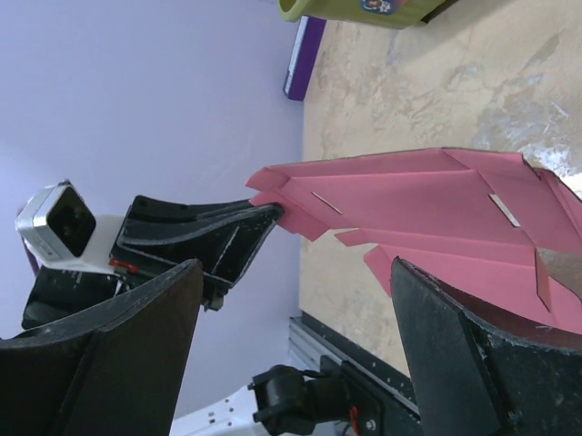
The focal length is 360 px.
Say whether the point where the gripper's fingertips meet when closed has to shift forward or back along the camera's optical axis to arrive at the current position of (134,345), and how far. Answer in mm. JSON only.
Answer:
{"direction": "back", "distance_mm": 62}

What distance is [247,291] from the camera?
80.2 cm

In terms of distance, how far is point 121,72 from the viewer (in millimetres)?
715

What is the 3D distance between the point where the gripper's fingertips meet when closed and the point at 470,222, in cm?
10.4

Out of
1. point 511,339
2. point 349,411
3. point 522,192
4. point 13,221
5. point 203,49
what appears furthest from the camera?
point 203,49

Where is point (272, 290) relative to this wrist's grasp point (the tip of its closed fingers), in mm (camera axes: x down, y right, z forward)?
(135, -58, 672)

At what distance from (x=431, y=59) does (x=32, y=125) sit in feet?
2.286

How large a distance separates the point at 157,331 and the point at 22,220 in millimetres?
199

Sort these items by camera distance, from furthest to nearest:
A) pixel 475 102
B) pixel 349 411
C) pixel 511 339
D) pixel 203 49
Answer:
1. pixel 203 49
2. pixel 349 411
3. pixel 475 102
4. pixel 511 339

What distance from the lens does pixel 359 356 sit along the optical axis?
0.552 m

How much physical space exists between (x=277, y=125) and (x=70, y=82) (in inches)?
16.60

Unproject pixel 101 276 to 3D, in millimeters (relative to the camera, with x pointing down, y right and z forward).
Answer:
(46, -170, 306)

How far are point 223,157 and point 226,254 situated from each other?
53.5 cm

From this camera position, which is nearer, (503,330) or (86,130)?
(503,330)

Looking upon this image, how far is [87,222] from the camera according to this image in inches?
10.70

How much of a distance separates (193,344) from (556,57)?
0.756m

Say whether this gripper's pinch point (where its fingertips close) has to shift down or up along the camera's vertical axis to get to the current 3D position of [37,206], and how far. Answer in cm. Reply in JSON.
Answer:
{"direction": "up", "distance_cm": 2.9}

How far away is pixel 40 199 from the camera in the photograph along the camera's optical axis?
0.248m

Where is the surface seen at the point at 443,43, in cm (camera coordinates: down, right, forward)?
(-20.1, 16.2, 39.4)

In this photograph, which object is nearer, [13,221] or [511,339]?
[511,339]

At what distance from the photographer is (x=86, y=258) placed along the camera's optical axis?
26.0 cm

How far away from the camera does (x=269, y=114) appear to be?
82.1 centimetres

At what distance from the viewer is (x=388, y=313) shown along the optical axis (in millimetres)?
481

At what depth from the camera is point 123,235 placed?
260 millimetres

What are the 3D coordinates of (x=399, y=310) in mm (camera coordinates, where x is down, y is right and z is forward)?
(32, 38, 134)

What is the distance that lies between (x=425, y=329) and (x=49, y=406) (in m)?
0.093

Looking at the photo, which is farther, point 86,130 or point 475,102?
point 86,130
